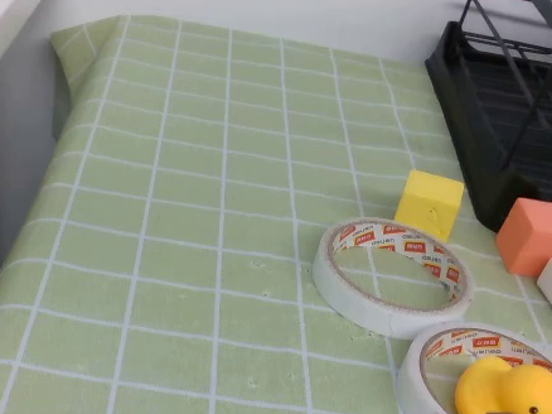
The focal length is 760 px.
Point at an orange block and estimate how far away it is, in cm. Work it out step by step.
Position in the image: (538, 230)
Endpoints: (515, 200), (550, 257)
Size in the image = √((550 - 515)² + (257 - 200)²) = 67 px
Actual size ≈ 4.2 cm
Distance = focal length · actual size / size in the image = 760 · 4.2 / 67 = 47.6 cm
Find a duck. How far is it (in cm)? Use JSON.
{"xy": [493, 385], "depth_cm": 37.3}
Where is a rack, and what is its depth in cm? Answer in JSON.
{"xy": [513, 114], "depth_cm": 64.2}
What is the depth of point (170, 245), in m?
0.459
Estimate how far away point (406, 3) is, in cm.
71.4
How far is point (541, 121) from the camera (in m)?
0.630
